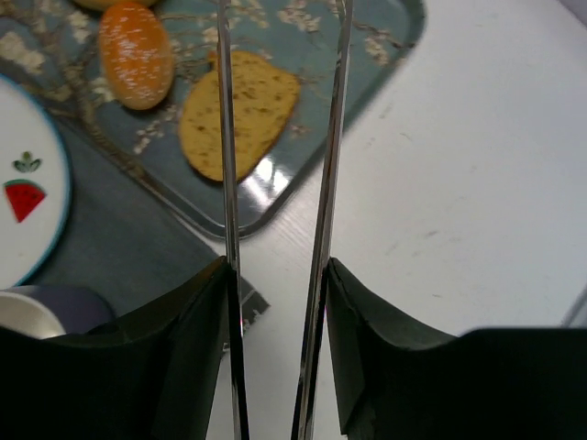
Imagine wiping the image blank with a sideways stroke beginning at the left border. Does the round bun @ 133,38 vanish ahead of the centre point?
=> yes
To make more packing room between the gripper and the round bun, which direction should the round bun be pushed, as seen from the camera, right or left?
=> left
If the plate @ 35,188 swapped spots with whatever lies at the centre of the frame, would the centre item head right or left?
=> left
